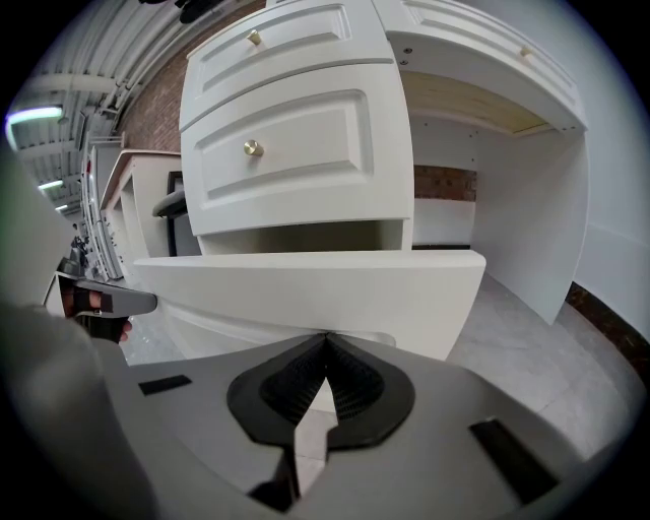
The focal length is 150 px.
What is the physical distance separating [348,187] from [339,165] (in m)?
0.030

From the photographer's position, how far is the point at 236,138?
0.176 m

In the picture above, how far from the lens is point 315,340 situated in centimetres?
9.4

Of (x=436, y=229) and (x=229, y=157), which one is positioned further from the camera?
(x=436, y=229)

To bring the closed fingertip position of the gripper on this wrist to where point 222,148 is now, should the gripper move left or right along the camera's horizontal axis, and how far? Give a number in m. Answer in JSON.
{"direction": "left", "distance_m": 0.155}

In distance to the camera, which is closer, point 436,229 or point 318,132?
point 318,132

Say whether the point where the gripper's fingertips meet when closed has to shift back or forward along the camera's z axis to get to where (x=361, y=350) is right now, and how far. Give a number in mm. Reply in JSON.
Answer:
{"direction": "back", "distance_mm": 26}

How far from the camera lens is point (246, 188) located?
8.00 inches

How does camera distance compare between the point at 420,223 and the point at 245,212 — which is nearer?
the point at 245,212

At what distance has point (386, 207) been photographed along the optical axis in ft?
0.573

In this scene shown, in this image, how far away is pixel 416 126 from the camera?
54.7 centimetres

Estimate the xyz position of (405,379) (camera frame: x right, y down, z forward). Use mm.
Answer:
(34, 52, 51)

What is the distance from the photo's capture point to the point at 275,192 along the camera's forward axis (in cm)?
19.5

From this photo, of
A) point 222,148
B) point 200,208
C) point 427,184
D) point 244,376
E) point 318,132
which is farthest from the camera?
point 427,184

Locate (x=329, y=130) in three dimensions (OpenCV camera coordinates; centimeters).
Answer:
(0.4, -15.6, 15.5)

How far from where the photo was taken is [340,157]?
6.51 inches

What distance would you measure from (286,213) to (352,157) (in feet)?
0.363

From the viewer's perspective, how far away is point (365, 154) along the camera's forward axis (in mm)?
160

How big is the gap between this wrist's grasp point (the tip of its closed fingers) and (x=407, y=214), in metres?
0.165

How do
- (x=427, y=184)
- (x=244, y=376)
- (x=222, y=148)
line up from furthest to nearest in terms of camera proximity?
(x=427, y=184) → (x=222, y=148) → (x=244, y=376)

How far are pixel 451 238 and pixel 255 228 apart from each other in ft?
3.063

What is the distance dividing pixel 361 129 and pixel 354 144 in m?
0.021

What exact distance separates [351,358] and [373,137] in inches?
8.42

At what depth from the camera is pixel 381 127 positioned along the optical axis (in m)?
0.142

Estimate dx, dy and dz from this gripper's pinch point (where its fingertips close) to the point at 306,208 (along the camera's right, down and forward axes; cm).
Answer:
(-1.9, -11.8, 8.7)

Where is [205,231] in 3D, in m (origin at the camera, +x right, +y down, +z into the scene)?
(-0.221, -0.051, 0.238)

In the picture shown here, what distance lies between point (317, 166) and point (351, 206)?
6.7 cm
